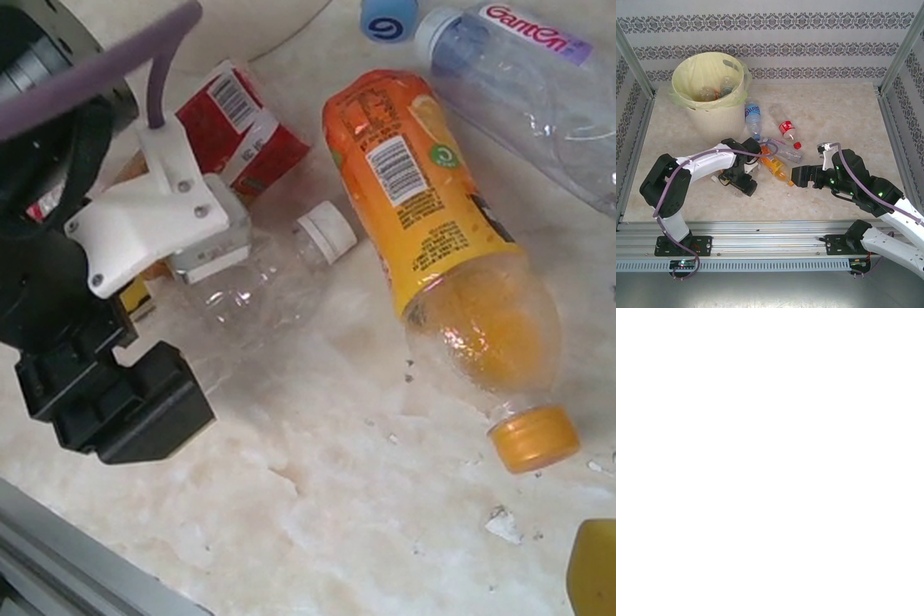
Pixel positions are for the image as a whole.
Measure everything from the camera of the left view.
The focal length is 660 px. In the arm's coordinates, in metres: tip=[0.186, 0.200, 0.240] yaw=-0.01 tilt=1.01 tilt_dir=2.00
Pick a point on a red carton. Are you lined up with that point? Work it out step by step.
Red carton: at (243, 125)
Going straight down, the gripper lands at: (559, 578)
Offset right in the image ~ -0.108 m
Offset up in the image ~ 0.236 m
Image right, in the arm's axes = (cos(yaw), sin(yaw)) = (cos(-0.01), sin(-0.01)) = (1.000, -0.010)
Image up, in the arm's axes = (-sin(yaw), cos(yaw)) = (0.010, 1.000)
Move = offset right * image right + offset up * image up = -0.108 * (1.000, -0.010) + 0.236 * (0.010, 1.000) = (-0.106, 0.237) m
Target = tip + move = (0.186, 0.200) + (-0.106, 0.237) = (0.080, 0.437) m
Distance to move = sqrt((-0.106)**2 + 0.237**2) = 0.260 m
Lined up (within 0.02 m)? 0.260 >= 0.02, so no
